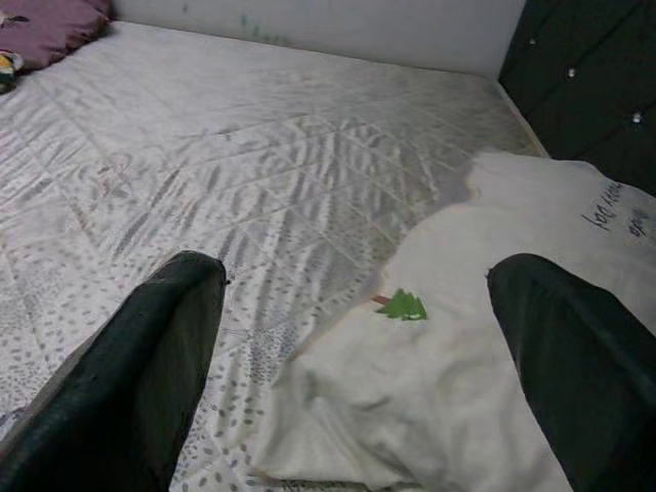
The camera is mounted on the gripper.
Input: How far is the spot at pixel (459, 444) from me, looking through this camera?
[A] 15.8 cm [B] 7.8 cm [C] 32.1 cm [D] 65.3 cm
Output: [C]
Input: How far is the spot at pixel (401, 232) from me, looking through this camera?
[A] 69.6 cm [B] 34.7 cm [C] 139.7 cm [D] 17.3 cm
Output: [A]
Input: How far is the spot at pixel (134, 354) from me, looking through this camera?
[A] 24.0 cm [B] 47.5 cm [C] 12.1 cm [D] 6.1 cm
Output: [D]
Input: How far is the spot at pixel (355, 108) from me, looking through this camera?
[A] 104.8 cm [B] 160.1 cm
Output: [A]
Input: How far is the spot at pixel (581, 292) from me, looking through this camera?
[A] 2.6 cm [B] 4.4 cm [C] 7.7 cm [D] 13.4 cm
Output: [C]
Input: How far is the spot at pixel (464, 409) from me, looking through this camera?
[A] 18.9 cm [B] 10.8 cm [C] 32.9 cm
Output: [C]
